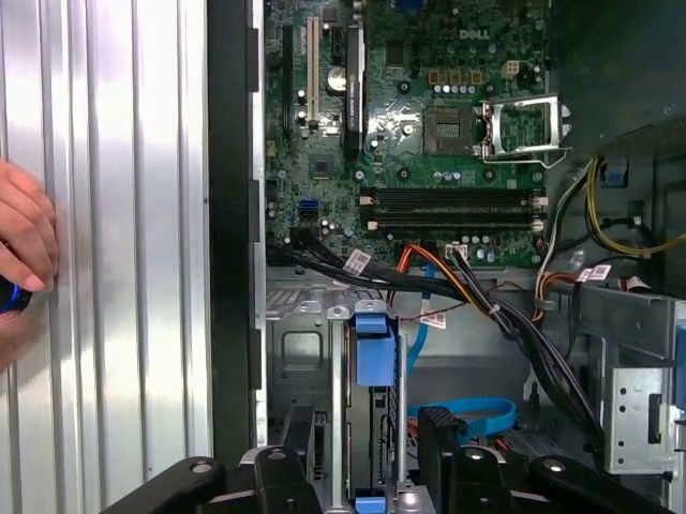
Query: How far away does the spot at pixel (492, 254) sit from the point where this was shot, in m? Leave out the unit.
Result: 0.365
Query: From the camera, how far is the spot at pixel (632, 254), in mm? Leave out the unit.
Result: 335
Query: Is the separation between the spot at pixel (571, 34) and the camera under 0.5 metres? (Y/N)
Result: Y.
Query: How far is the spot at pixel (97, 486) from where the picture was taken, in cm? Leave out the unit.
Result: 39.0
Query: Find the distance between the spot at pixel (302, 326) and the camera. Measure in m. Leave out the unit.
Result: 0.385
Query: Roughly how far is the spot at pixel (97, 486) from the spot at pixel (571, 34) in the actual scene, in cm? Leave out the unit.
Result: 57.4
